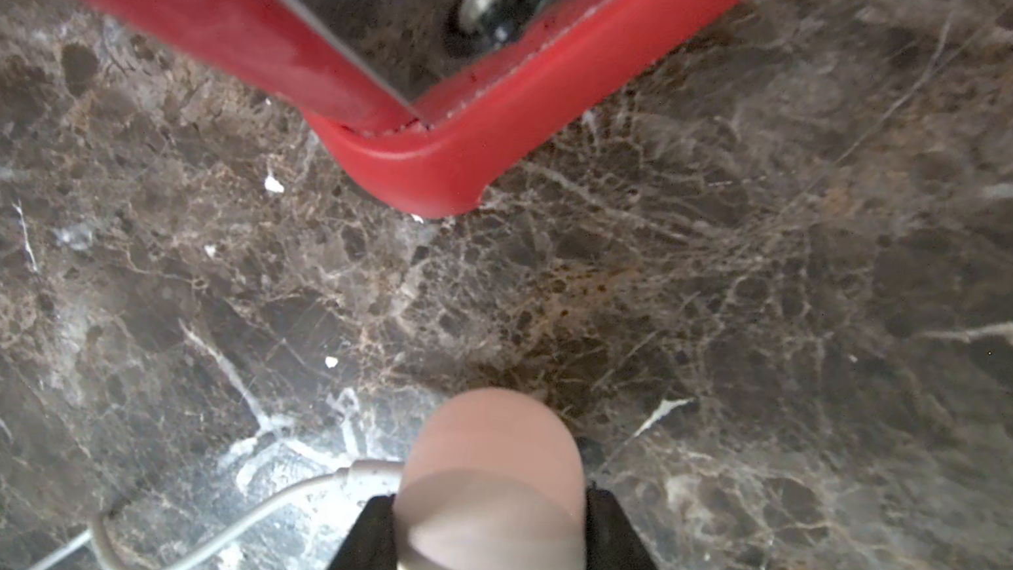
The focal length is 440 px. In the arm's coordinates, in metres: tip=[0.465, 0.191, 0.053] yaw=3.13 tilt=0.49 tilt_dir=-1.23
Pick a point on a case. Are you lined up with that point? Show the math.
Case: pixel (493, 557)
Where the gripper would land: (493, 517)
Offset right in the picture ≈ 0.002 m
Offset up in the picture ≈ 0.001 m
Picture right, in the arm's axes = (cos(yaw), sin(yaw)) = (cos(3.13), sin(3.13)) = (-1.000, 0.012)
Picture up, in the arm's axes = (-sin(yaw), cos(yaw)) = (-0.012, -1.000)
Move = offset right * picture right + offset up * picture up = 0.002 * (-1.000, 0.012) + 0.001 * (-0.012, -1.000) = (-0.002, -0.001) m
New position = tip + move = (0.465, 0.191) + (-0.002, -0.001) = (0.463, 0.190) m
Length of the move = sqrt((-0.002)^2 + (-0.001)^2) = 0.002 m
Lined up (within 0.02 m)? 0.002 < 0.02, so yes
